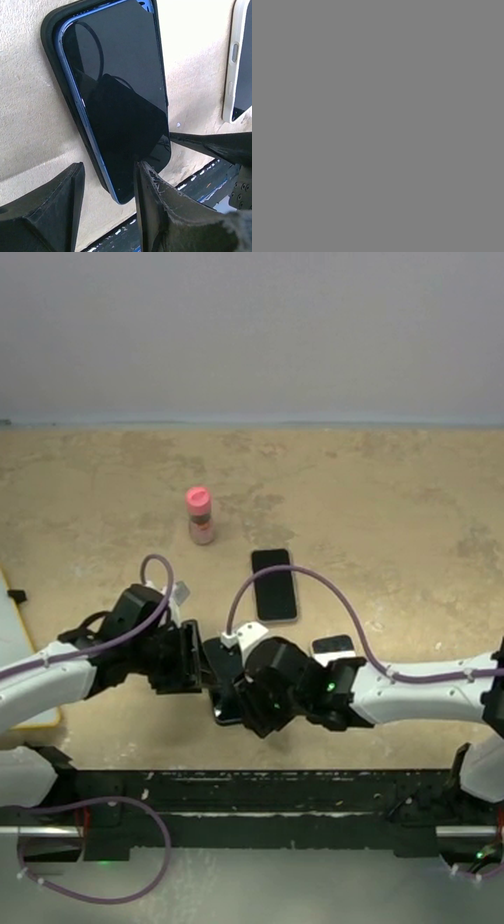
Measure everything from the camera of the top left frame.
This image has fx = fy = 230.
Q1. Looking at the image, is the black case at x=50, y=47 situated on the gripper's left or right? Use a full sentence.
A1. Relative to the end effector, the black case at x=50, y=47 falls on the left.

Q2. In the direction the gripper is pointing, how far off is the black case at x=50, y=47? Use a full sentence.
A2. Looking down the gripper's axis, the fingertips are behind the black case at x=50, y=47 by 2.6 cm.

